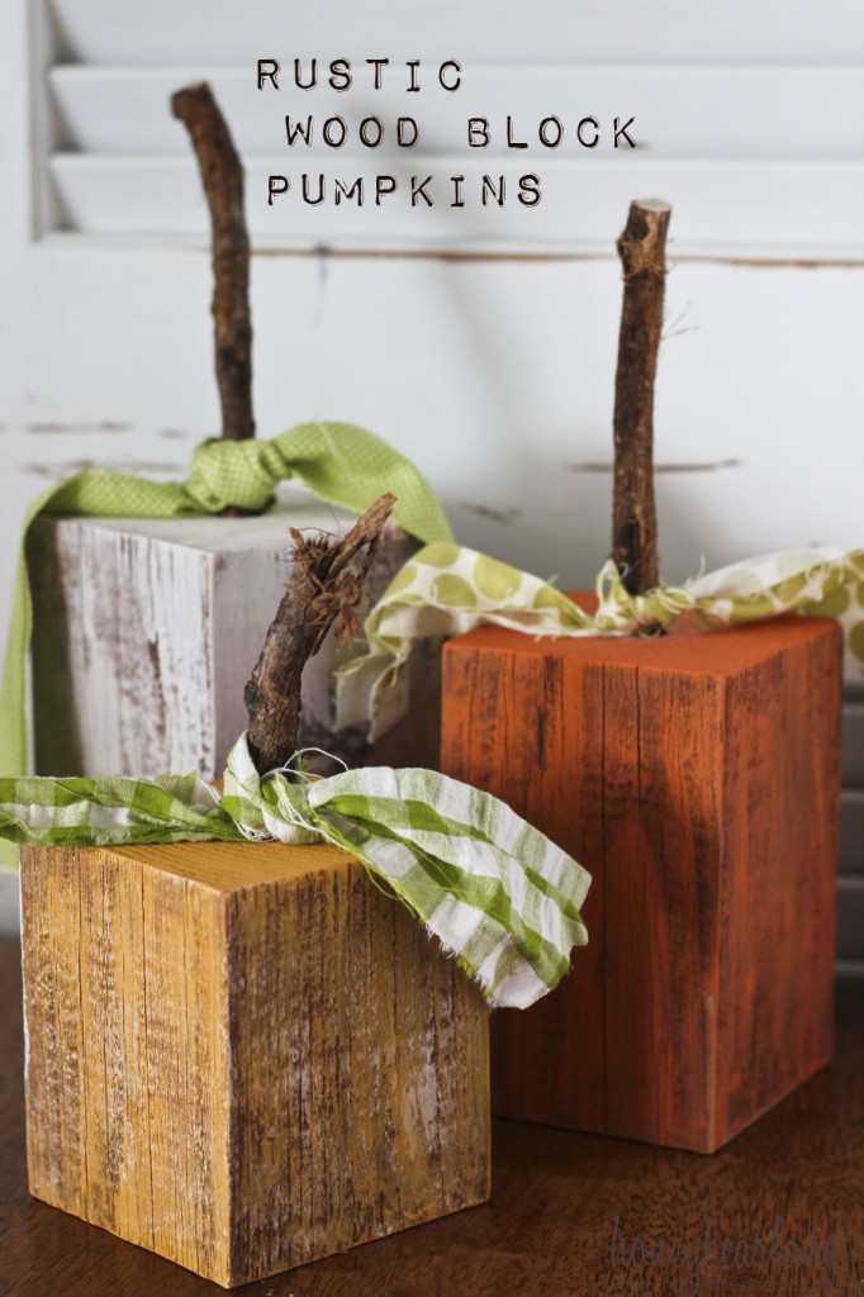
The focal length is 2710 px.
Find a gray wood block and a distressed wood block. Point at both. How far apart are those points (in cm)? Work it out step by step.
Gray wood block: at (184, 642), depth ≈ 82.0 cm
Distressed wood block: at (668, 865), depth ≈ 76.4 cm
Gap across the image ≈ 15.5 cm
Depth gap = 82.0 − 76.4 = 5.6 cm
Straight-line distance = √(gap across the image² + depth gap²) = √(15.5² + 5.6²) = 16.5 cm
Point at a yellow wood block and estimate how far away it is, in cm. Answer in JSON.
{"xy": [245, 1054], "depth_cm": 68.5}
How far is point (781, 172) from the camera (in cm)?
86.7
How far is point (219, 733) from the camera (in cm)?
81.6
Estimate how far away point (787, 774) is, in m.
0.790
